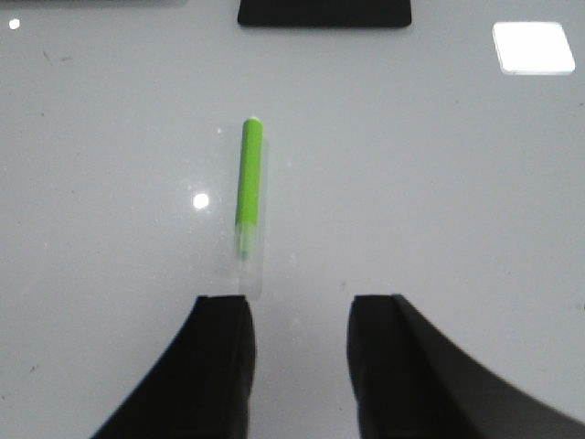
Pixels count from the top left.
How much more distant from the viewpoint is the surface at (270,143) than the surface at (409,412)?
a) 29 centimetres
b) 15 centimetres
a)

Can you tell how far the surface at (338,197) is from the camera?
a) 33 centimetres
b) 58 centimetres
c) 100 centimetres
a)

Tell me the distance between the camera and the surface at (88,104).
a) 39 centimetres
b) 22 centimetres
a)

please estimate depth for the surface at (495,335)
a) 7 centimetres
b) 3 centimetres
c) 14 centimetres
d) 28 centimetres
d)

Judging from the image, how far is the surface at (409,412) from the surface at (338,197)?
a) 26 centimetres
b) 39 centimetres
a)

Work out which of the surface at (257,200) and the surface at (409,340) is closer to the camera.
a) the surface at (409,340)
b) the surface at (257,200)
a)

The surface at (409,340) and the surface at (270,143): distance?
a) 28 centimetres
b) 19 centimetres
a)

